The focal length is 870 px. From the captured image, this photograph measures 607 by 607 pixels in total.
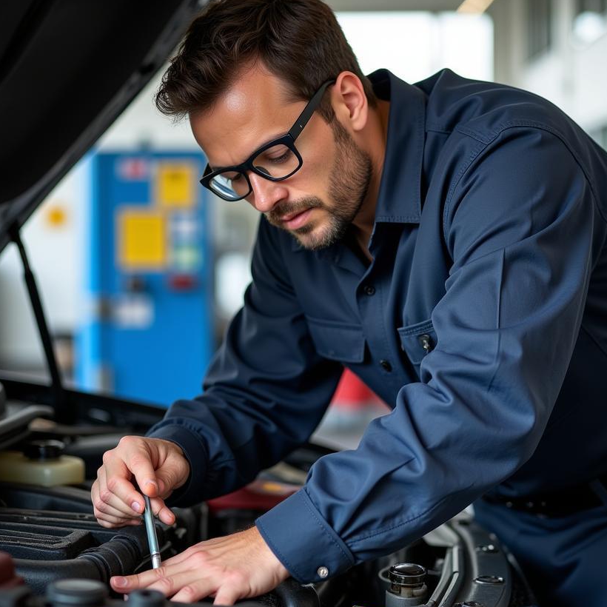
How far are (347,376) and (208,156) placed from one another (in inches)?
203

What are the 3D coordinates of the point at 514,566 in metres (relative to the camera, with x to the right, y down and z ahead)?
(0.36, 0.44, 1.46)

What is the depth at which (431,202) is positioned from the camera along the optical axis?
50.5 inches

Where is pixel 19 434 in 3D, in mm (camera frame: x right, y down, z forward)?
(-493, 227, 1496)

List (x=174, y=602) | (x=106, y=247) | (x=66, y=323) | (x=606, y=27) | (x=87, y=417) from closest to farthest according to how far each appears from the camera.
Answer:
(x=174, y=602), (x=87, y=417), (x=106, y=247), (x=606, y=27), (x=66, y=323)

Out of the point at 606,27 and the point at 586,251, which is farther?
the point at 606,27

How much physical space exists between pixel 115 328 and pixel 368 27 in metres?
6.58

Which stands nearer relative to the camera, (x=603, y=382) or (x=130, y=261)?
(x=603, y=382)

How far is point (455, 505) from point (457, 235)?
363 mm

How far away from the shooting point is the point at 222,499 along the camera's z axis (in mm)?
1571

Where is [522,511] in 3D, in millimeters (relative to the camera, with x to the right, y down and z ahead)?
(381, 360, 1502)

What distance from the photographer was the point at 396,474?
965mm

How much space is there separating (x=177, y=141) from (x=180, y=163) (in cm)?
398

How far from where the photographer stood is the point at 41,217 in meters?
10.1

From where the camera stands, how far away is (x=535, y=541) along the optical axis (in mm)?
1481

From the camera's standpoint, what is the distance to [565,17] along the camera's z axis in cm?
932

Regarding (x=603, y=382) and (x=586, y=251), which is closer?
(x=586, y=251)

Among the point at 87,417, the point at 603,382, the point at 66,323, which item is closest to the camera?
the point at 603,382

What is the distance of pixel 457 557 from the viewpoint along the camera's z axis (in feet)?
4.21

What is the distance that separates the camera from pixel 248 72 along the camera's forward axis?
4.26 ft

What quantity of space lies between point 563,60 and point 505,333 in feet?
30.0

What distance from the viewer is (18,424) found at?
147 cm

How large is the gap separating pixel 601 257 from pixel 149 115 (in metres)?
9.88
